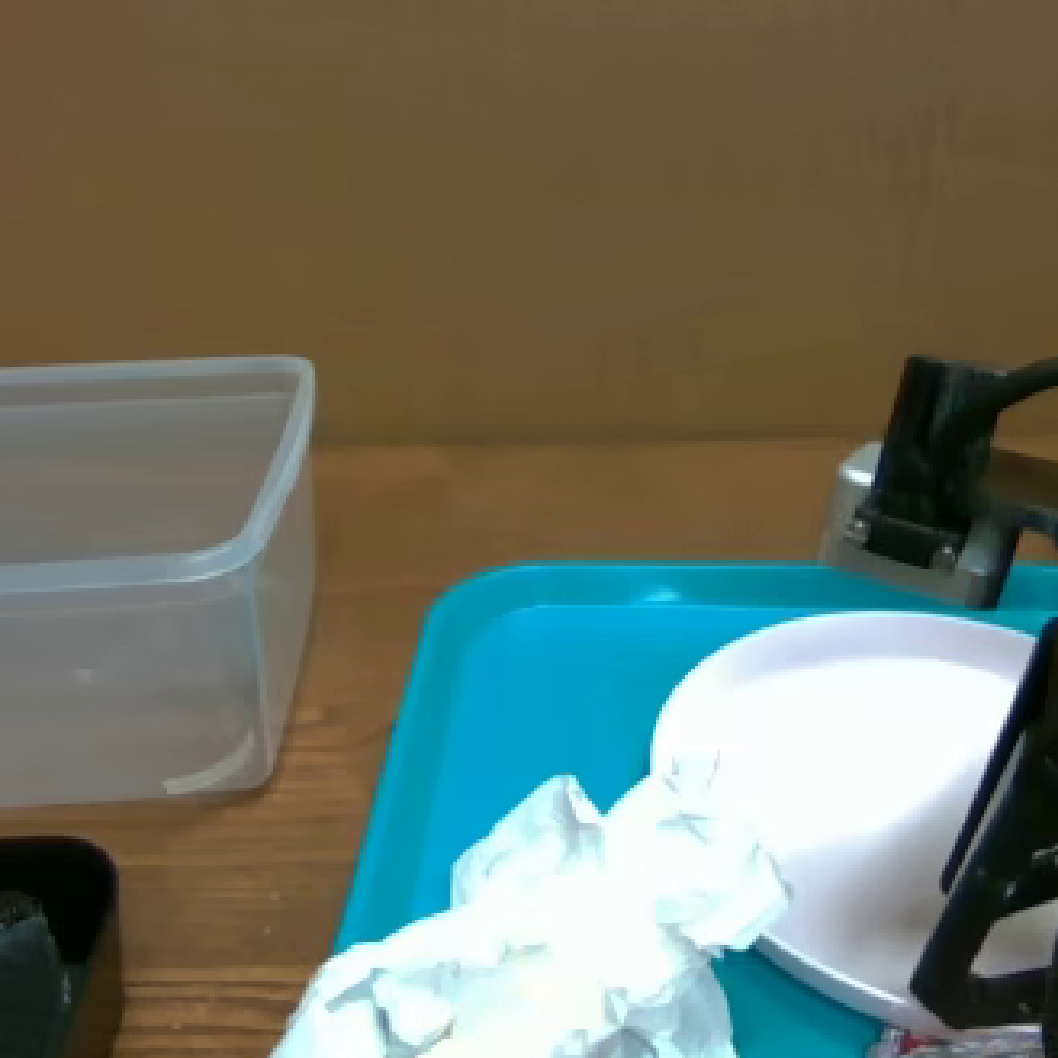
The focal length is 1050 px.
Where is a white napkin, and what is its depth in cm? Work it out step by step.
Location: (548, 982)
Edges: (321, 971), (751, 944)
Apparent span = √((751 - 321)² + (971 - 944)²) = 431 px
True span ≈ 10.5 cm
Depth = focal length × true span / apparent span = 1050 × 10.5 / 431 = 25.6 cm
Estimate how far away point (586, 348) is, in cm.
60.3
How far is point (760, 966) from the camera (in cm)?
29.1
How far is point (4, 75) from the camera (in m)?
0.543
